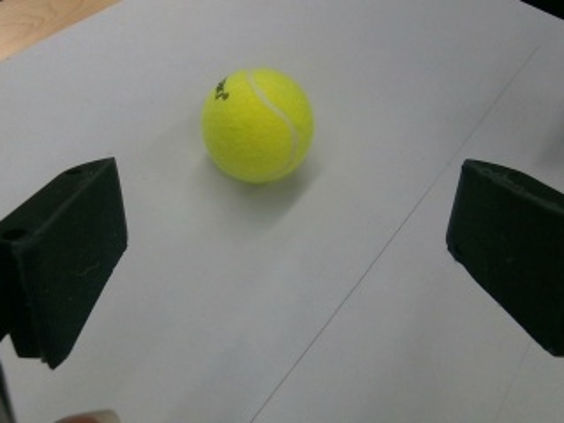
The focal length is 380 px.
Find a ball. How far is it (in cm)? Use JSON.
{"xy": [258, 124], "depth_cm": 19.8}
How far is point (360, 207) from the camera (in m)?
0.247
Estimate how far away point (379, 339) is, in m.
0.205
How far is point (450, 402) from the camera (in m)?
0.192
